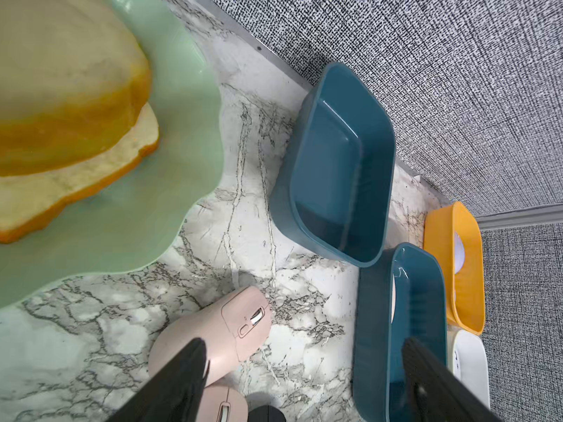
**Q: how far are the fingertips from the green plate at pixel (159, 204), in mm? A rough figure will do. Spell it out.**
One hundred fifty-four millimetres.

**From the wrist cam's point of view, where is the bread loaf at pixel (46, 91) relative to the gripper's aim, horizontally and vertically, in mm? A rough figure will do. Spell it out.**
One hundred thirty millimetres to the left and eighty-six millimetres up.

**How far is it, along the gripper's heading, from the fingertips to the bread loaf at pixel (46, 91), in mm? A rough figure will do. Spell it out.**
Seventy-three millimetres.

